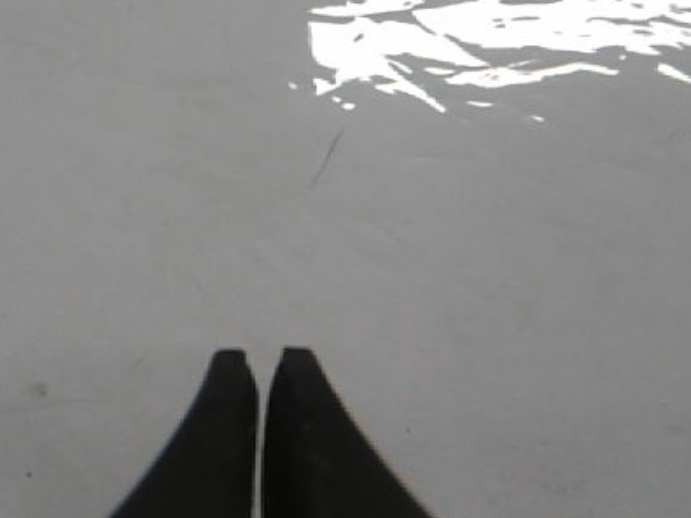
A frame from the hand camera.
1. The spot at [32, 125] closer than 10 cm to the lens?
no
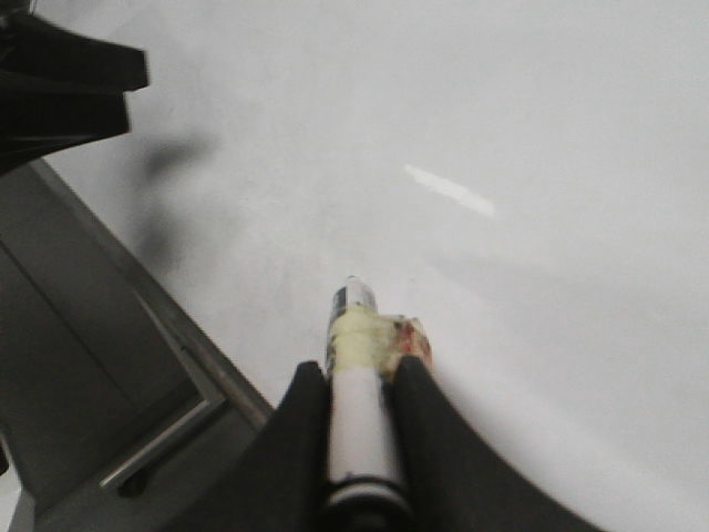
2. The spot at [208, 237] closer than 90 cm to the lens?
yes
